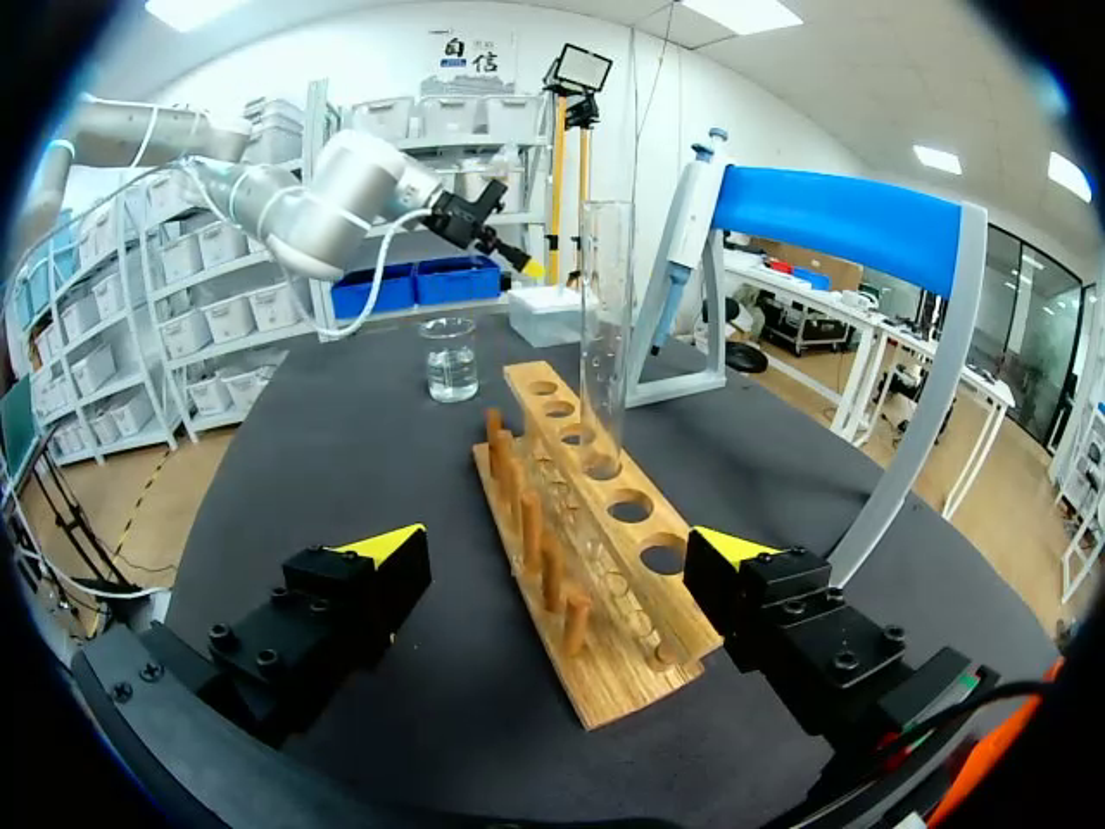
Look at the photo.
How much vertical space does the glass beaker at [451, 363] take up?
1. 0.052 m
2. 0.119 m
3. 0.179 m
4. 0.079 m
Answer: 4
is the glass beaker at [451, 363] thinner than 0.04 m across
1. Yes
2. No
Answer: 2
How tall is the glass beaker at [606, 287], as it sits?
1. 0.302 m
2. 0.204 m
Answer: 2
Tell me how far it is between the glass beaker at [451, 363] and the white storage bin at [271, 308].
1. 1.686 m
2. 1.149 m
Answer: 1
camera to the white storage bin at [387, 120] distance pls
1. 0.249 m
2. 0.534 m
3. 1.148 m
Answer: 3
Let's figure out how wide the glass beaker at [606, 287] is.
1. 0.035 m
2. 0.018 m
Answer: 2
